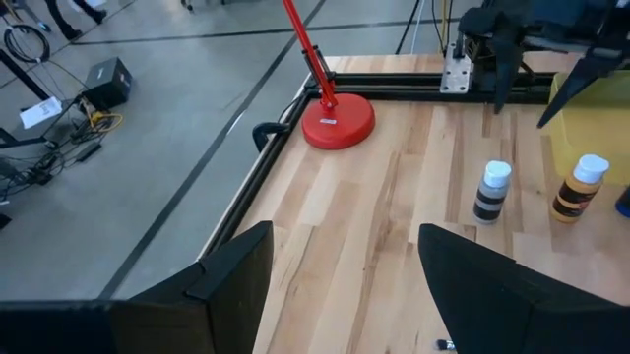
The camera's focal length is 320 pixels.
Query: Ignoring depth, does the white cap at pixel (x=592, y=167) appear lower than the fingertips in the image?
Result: No.
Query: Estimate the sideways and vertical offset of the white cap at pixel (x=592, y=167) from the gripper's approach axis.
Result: Move the gripper 29.7 centimetres to the right and 5.2 centimetres down.
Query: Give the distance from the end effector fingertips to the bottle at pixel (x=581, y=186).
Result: About 39.7 centimetres from the bottle at pixel (x=581, y=186).
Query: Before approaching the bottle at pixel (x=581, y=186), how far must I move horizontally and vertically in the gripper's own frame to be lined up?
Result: In the gripper frame, pointing the fingers straight at the bottle at pixel (x=581, y=186) calls for a shift of 29.8 centimetres to the right and 7.8 centimetres down.
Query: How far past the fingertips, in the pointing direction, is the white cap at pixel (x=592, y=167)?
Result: Around 24.2 centimetres forward.
